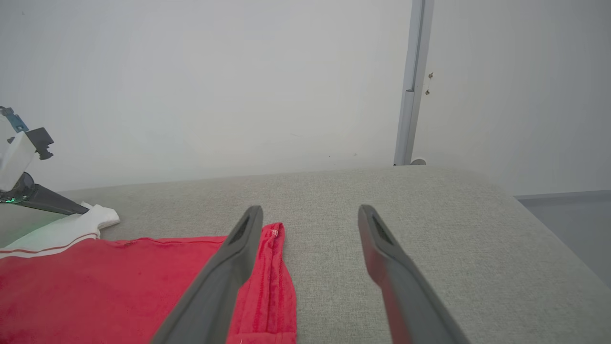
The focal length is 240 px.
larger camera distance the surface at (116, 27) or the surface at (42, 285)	the surface at (116, 27)
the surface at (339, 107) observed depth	56 centimeters
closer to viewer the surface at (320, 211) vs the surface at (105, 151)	the surface at (320, 211)
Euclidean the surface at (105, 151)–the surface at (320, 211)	62 centimeters
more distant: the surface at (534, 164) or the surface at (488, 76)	the surface at (534, 164)
